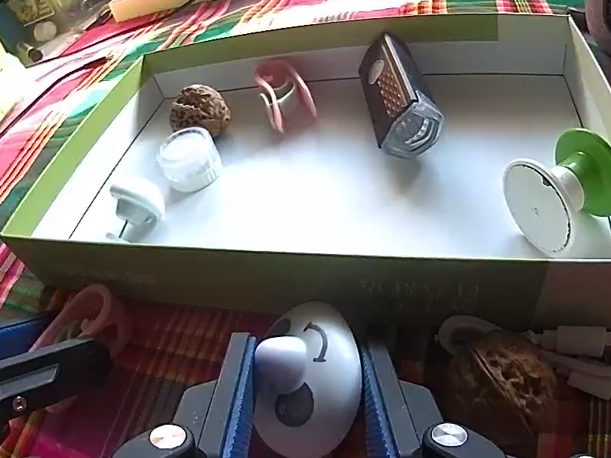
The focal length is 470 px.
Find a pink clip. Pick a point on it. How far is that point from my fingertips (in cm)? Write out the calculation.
Where the fingertips would meet: at (305, 358), depth ≈ 12.9 cm
Pink clip: at (282, 90), depth ≈ 22.4 cm
Forward = object depth - fingertip depth = 22.4 - 12.9 = 9.5 cm
Right of the fingertips ≈ -1.1 cm
Down from the fingertips ≈ -10.6 cm
Distance = sqrt(forward^2 + right^2 + down^2) = sqrt(9.5^2 + (-1.1)^2 + (-10.6)^2) = 14.3 cm
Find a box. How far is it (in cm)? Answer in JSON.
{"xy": [311, 212], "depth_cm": 18.2}
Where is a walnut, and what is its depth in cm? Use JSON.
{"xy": [198, 106], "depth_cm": 21.4}
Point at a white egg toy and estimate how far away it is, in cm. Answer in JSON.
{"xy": [307, 359], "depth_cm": 10.9}
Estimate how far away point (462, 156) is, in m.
0.18
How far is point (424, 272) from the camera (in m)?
0.12
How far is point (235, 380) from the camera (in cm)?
9.8
